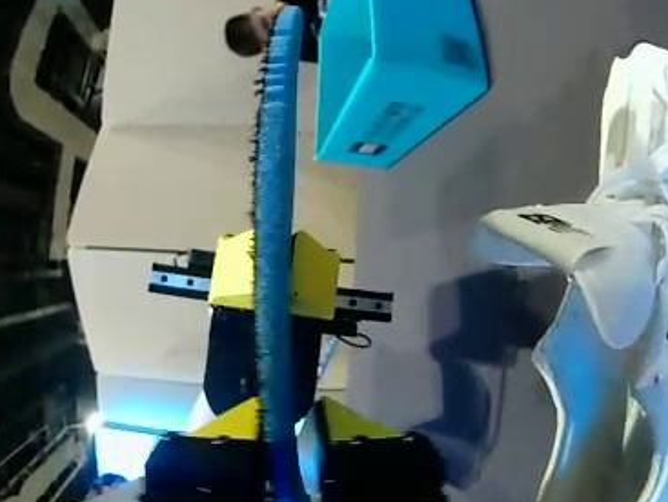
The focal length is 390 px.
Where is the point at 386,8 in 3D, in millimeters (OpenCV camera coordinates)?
(65, -268, 361)

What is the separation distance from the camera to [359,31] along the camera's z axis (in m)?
0.664

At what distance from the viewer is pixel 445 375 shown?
0.464 m

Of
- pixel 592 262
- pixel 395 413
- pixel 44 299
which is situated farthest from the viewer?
pixel 44 299

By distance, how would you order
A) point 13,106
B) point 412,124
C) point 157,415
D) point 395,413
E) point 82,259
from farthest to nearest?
1. point 13,106
2. point 157,415
3. point 82,259
4. point 395,413
5. point 412,124

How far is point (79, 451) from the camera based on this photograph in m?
4.639

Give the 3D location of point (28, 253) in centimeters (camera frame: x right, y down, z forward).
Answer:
(-401.6, 1.5, 388.5)

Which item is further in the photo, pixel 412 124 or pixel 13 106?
pixel 13 106

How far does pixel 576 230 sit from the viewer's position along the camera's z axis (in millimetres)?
100

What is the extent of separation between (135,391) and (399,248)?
1.796 metres

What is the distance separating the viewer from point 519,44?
1.051 ft

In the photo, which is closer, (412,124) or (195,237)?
(412,124)

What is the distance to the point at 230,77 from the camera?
1.718 m

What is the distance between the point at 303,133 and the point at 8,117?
4.138 m

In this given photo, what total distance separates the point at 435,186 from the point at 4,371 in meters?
5.380

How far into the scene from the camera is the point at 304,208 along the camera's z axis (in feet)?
5.628

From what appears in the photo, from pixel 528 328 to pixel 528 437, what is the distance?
0.102m

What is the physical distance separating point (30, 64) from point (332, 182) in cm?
461.1

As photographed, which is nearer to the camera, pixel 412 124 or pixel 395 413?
pixel 412 124

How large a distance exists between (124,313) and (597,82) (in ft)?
6.208

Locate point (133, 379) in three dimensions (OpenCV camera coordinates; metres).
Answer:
(-1.080, 0.705, 1.800)

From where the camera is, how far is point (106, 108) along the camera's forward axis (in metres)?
1.648

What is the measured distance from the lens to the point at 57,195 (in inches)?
173.15
